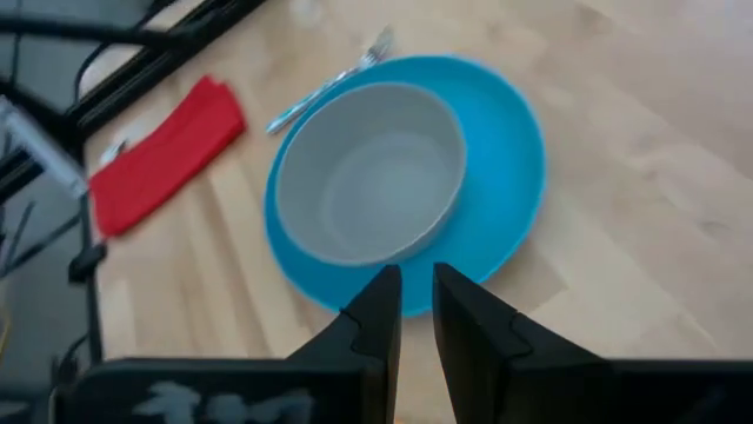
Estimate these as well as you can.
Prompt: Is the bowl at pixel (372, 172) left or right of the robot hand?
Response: My answer: left.

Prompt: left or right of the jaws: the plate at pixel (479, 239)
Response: Pretty sure it's right.

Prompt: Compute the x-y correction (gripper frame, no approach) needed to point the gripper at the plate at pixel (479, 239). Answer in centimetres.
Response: The gripper should go 6.7 centimetres to the right and 6.7 centimetres down.

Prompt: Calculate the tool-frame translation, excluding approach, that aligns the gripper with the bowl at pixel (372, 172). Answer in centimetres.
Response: The alignment correction needed for the bowl at pixel (372, 172) in the gripper frame is 1.7 centimetres to the left and 3.4 centimetres down.

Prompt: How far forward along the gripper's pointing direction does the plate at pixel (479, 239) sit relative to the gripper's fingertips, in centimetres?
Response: I'd say 17.4 centimetres.

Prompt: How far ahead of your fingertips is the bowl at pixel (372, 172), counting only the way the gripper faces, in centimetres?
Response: Approximately 25.5 centimetres.

